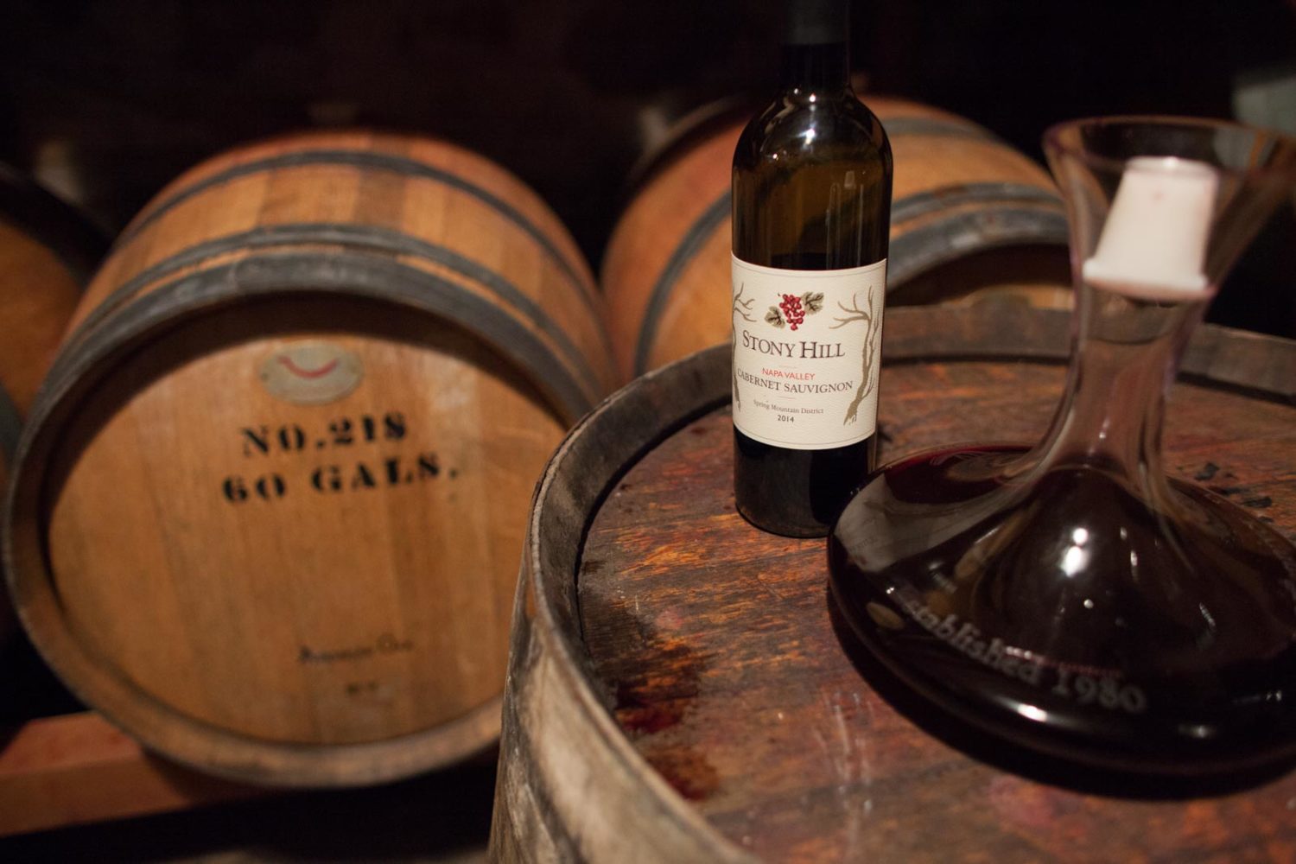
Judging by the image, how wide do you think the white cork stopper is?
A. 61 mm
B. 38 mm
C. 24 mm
A. 61 mm

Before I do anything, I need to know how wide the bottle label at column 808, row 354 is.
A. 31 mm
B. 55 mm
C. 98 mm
C. 98 mm

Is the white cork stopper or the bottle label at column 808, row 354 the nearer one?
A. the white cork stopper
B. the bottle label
A. the white cork stopper

